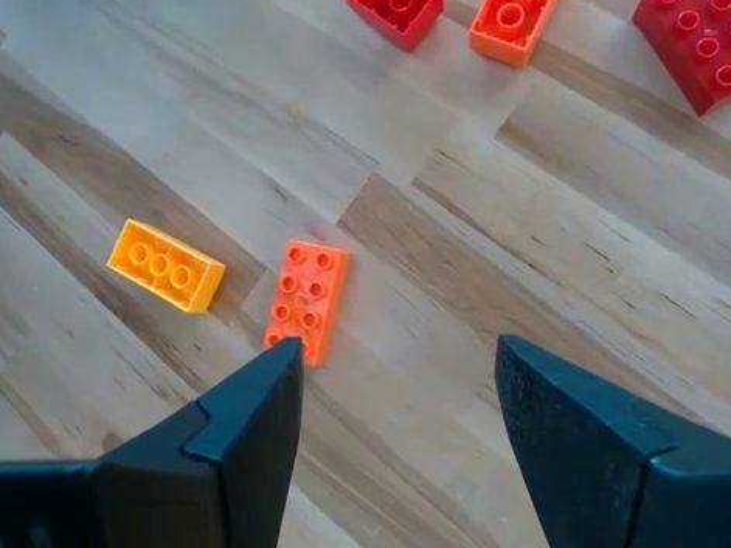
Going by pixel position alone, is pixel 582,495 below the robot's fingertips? Yes
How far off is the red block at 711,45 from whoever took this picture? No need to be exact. 23 cm
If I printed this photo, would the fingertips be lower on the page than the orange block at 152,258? Yes
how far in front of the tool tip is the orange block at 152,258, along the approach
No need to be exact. 18 cm
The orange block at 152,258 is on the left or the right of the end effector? Left
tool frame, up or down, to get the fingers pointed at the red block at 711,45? Up
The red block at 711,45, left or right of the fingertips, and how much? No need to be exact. 16 cm right
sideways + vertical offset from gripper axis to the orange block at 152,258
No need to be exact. 13 cm left and 4 cm down
